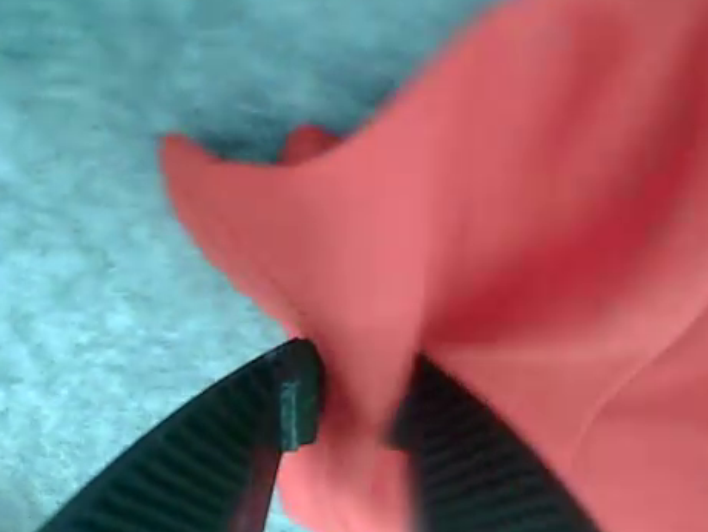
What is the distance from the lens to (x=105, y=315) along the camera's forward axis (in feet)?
0.438

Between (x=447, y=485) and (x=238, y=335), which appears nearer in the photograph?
(x=447, y=485)

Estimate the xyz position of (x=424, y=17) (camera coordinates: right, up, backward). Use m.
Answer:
(0.009, 0.031, -0.086)

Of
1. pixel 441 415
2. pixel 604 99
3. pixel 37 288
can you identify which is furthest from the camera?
pixel 37 288

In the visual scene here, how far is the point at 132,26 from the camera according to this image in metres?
0.093

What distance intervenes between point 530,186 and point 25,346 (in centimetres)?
10.7

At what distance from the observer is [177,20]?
91mm

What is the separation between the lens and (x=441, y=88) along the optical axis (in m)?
0.088

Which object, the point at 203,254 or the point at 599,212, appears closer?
the point at 599,212

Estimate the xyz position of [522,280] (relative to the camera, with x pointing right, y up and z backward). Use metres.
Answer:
(0.027, -0.002, -0.108)

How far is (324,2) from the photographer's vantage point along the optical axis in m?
0.086

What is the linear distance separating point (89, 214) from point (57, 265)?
0.051 feet

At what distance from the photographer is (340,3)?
86 mm

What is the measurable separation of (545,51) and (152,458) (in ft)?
0.244

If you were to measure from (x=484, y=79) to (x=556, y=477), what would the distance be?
2.14 inches

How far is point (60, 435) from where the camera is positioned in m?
0.164

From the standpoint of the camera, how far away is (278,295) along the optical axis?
0.116 metres

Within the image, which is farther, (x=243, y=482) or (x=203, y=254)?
(x=203, y=254)

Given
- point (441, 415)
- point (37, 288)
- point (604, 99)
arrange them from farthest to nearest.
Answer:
point (37, 288) > point (441, 415) > point (604, 99)

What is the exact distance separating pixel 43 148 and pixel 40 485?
10.9cm

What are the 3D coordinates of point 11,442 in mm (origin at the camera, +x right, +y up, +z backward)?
(-82, -42, -169)

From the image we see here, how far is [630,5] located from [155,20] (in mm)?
59

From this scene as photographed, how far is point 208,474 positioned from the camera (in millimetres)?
96
